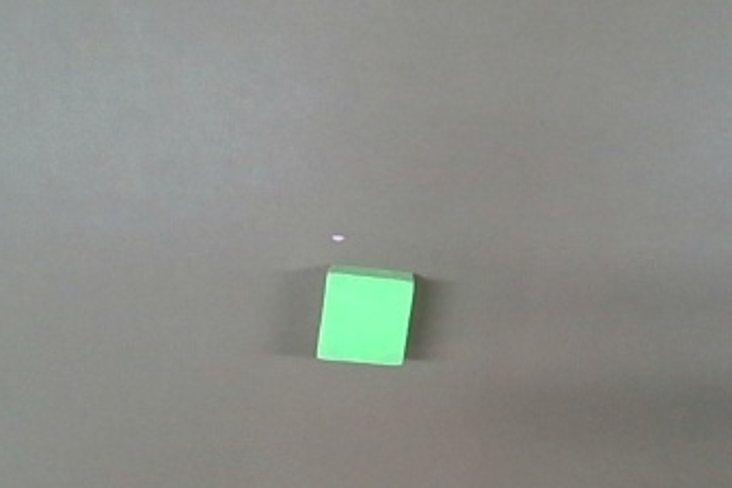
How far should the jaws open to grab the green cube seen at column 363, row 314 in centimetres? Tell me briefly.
Roughly 6.1 cm.
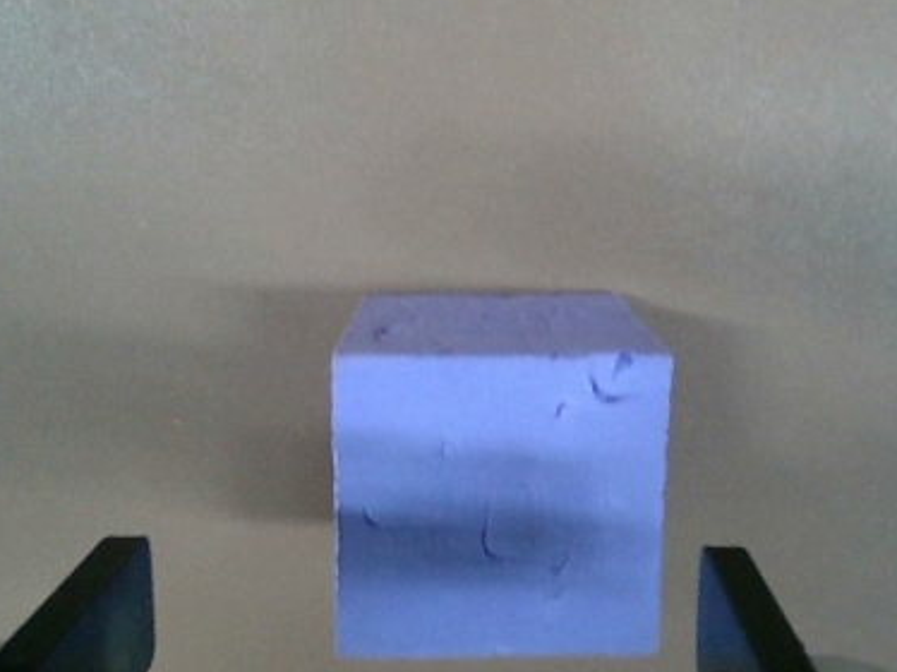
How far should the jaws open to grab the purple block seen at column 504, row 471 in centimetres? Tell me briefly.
Roughly 6.1 cm.
